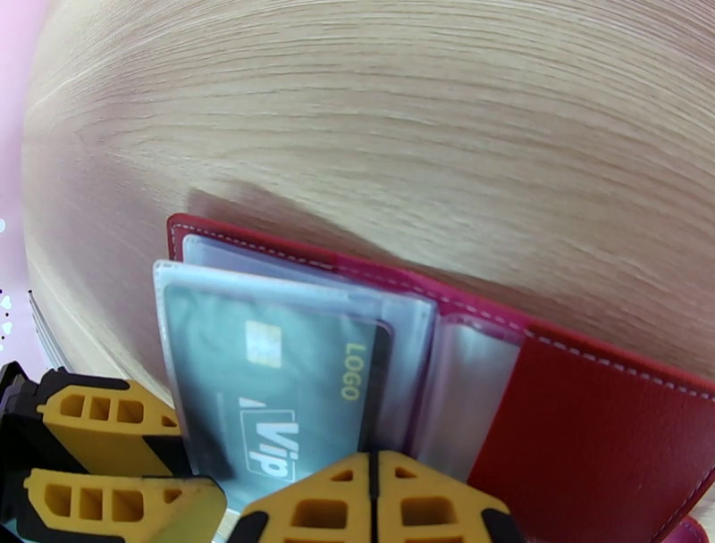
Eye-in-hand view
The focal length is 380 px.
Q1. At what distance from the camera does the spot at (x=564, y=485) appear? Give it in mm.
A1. About 68 mm from the camera.

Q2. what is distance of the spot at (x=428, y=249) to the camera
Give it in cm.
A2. Looks like 7.4 cm.

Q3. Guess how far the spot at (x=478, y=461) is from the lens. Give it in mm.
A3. It's about 78 mm away.

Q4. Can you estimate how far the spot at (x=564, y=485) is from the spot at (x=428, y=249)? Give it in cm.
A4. About 6.3 cm apart.

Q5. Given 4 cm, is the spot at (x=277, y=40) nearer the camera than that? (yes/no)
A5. no

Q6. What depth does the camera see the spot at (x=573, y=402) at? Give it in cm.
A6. Roughly 6.4 cm.

